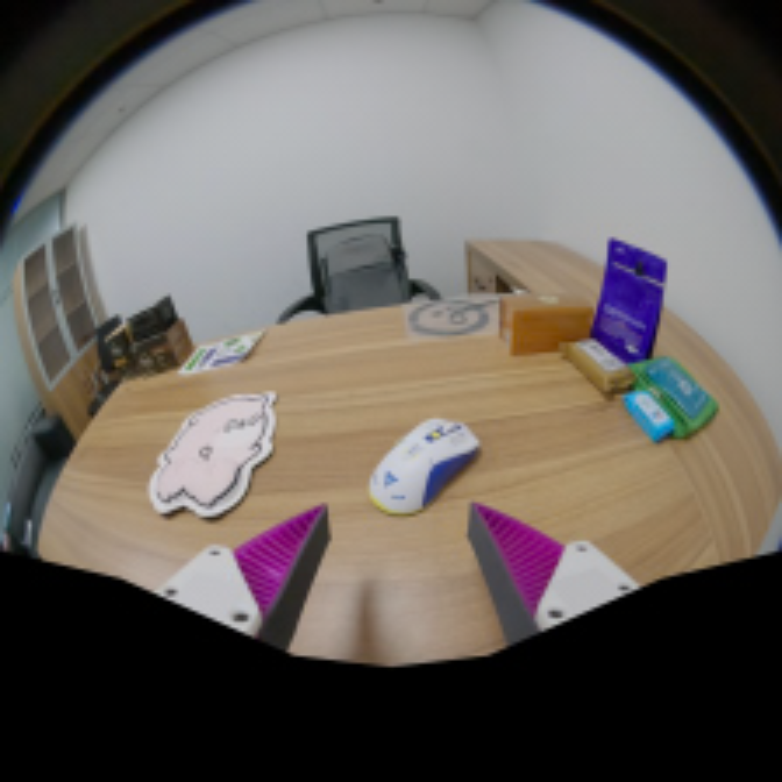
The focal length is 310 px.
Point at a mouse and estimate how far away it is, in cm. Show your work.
Position in the image: (424, 459)
Edge pixels: (397, 443), (442, 487)
Size in the image = √((442 - 397)² + (487 - 443)²) = 63 px
Physical size ≈ 5.9 cm
Distance = focal length × physical size / size in the image = 310 × 5.9 / 63 = 29.0 cm
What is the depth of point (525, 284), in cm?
70.4
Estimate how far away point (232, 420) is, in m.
0.404
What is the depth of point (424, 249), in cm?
155.6
